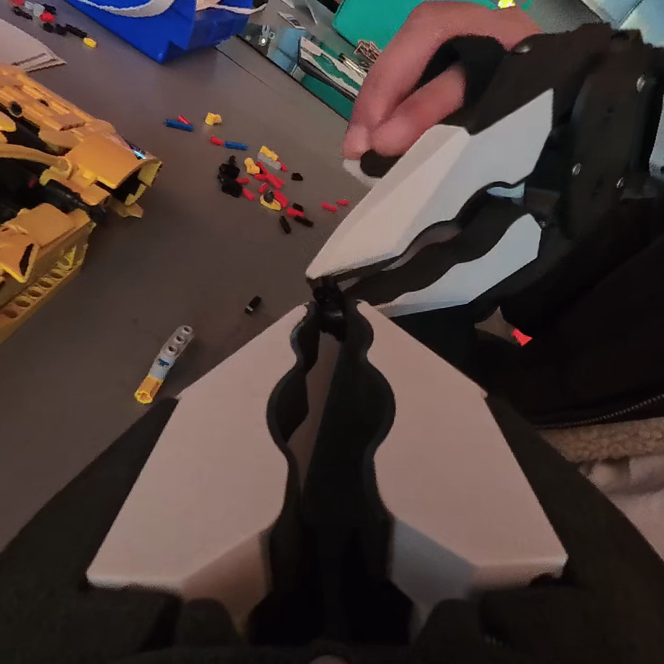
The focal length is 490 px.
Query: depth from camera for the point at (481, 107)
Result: 15.1 cm
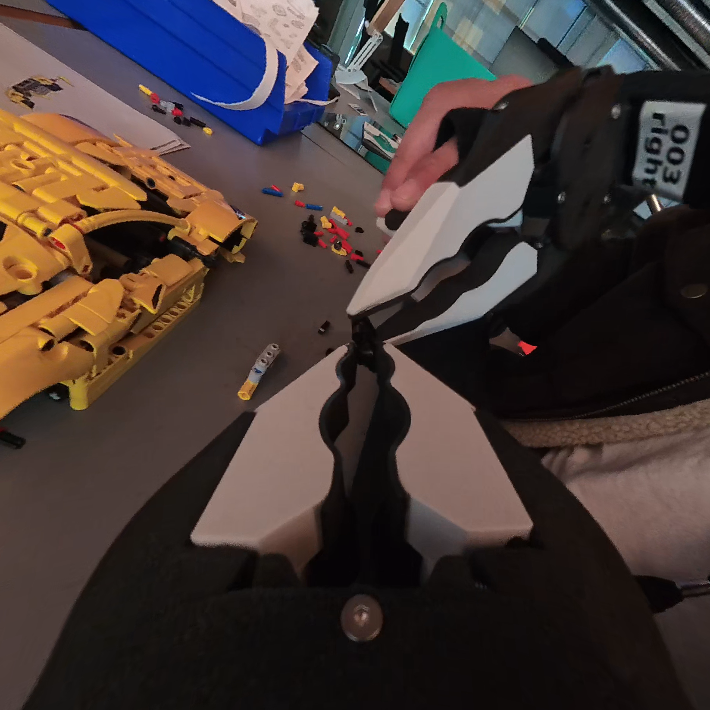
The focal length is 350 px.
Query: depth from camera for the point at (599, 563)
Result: 5.6 cm
